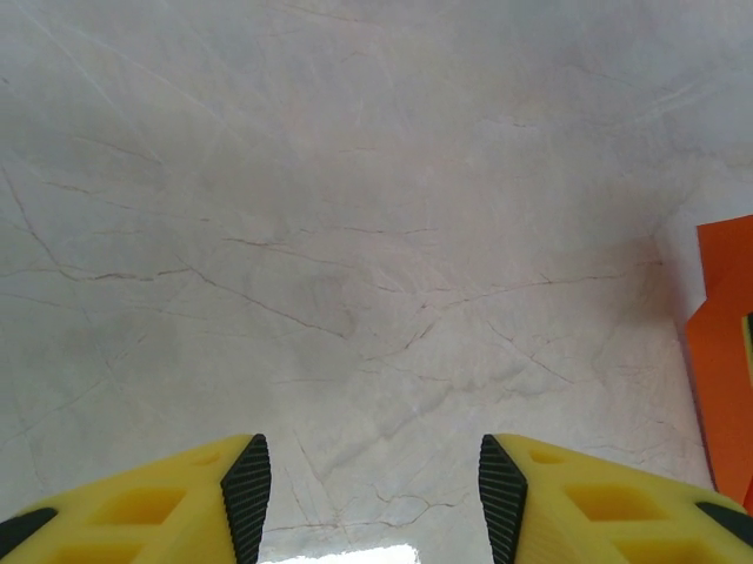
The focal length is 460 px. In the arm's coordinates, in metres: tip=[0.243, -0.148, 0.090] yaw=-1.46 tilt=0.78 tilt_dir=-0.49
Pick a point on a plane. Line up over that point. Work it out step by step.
Plane: at (724, 353)
Going straight down, the gripper lands at: (265, 419)
Error right in the picture ≈ 0.249 m
Error up in the picture ≈ 0.022 m
Picture right, in the arm's axes = (cos(yaw), sin(yaw)) = (cos(-1.46), sin(-1.46)) = (0.111, -0.994)
Picture up, in the arm's axes = (-sin(yaw), cos(yaw)) = (0.994, 0.111)
Move = error right × picture right + error up × picture up = 0.249 × (0.111, -0.994) + 0.022 × (0.994, 0.111) = (0.050, -0.245) m
Goal = tip + move = (0.243, -0.148) + (0.050, -0.245) = (0.293, -0.393) m
Distance to move = √(0.050² + (-0.245)²) = 0.250 m
Lined up before the move (within 0.02 m)? 0.250 ≥ 0.02, so no
